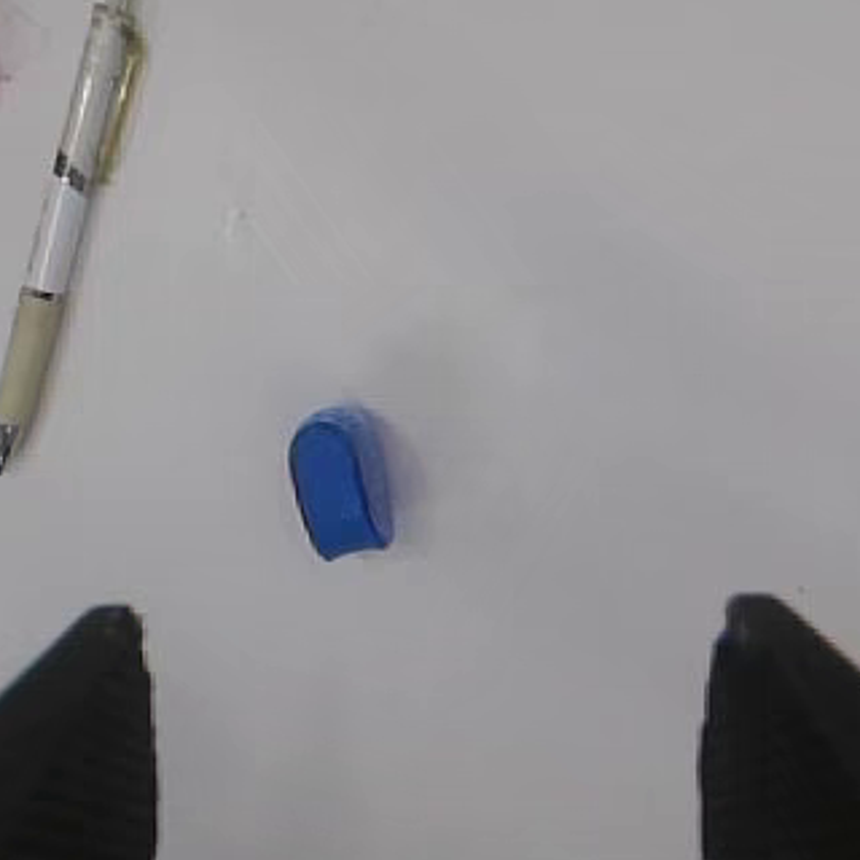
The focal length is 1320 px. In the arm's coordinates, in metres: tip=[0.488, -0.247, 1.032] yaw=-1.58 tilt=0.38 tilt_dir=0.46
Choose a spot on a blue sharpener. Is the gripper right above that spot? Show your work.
Blue sharpener: at (339, 493)
Spot straight below the gripper: (561, 371)
Error right in the picture ≈ -0.055 m
Error up in the picture ≈ -0.029 m
Picture right, in the arm's axes = (cos(yaw), sin(yaw)) = (cos(-1.58), sin(-1.58)) = (-0.009, -1.000)
Picture up, in the arm's axes = (-sin(yaw), cos(yaw)) = (1.000, -0.009)
Move = error right * picture right + error up * picture up = -0.055 * (-0.009, -1.000) + (-0.029) * (1.000, -0.009) = (-0.029, 0.055) m
Target = tip + move = (0.488, -0.247) + (-0.029, 0.055) = (0.459, -0.192) m
Distance to move = sqrt((-0.029)^2 + 0.055^2) = 0.062 m
Lined up (within 0.02 m)? 0.062 >= 0.02, so no
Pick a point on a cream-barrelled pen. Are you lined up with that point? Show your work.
Cream-barrelled pen: at (84, 165)
Spot straight below the gripper: (561, 371)
Error right in the picture ≈ -0.137 m
Error up in the picture ≈ 0.058 m
Picture right, in the arm's axes = (cos(yaw), sin(yaw)) = (cos(-1.58), sin(-1.58)) = (-0.009, -1.000)
Picture up, in the arm's axes = (-sin(yaw), cos(yaw)) = (1.000, -0.009)
Move = error right * picture right + error up * picture up = -0.137 * (-0.009, -1.000) + 0.058 * (1.000, -0.009) = (0.059, 0.136) m
Target = tip + move = (0.488, -0.247) + (0.059, 0.136) = (0.547, -0.111) m
Distance to move = sqrt(0.059^2 + 0.136^2) = 0.148 m
Lined up (within 0.02 m)? 0.148 >= 0.02, so no
